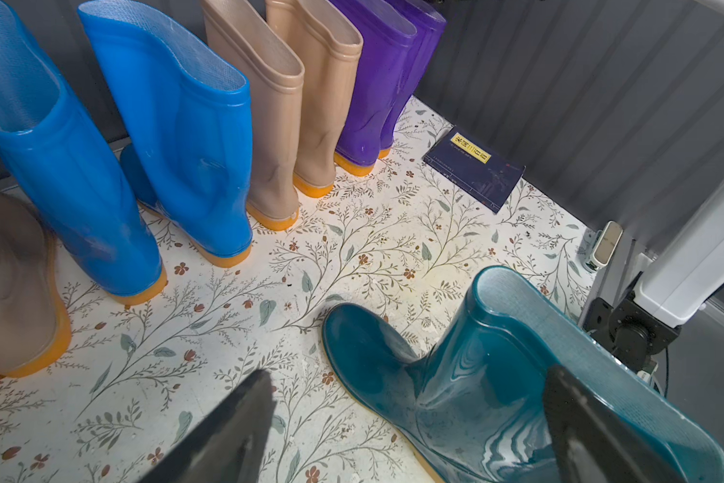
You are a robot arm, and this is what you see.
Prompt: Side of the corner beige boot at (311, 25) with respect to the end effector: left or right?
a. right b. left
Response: b

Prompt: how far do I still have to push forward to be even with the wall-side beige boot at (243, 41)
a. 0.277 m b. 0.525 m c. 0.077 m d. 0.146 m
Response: a

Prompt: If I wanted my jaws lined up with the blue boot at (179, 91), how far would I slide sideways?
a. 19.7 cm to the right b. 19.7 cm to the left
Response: b

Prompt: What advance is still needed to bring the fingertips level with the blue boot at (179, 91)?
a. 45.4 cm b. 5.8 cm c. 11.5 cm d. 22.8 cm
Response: d

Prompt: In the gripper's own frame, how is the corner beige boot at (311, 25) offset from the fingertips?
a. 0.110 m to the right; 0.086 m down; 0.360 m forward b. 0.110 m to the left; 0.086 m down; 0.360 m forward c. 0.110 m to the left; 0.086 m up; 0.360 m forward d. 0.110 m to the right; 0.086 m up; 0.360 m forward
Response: c

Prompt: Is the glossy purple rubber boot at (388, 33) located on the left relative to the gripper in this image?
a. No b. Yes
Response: b

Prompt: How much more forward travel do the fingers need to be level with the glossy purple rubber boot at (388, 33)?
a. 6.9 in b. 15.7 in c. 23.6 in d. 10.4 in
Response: b

